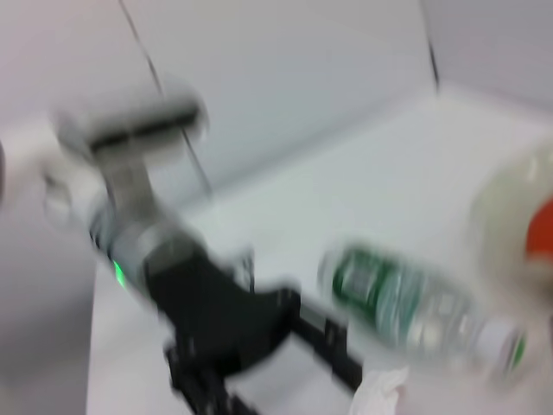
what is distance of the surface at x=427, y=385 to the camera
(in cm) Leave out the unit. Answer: 37.2
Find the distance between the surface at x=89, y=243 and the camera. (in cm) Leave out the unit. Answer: 79.6
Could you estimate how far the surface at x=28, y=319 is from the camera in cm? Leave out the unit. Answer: 80.6
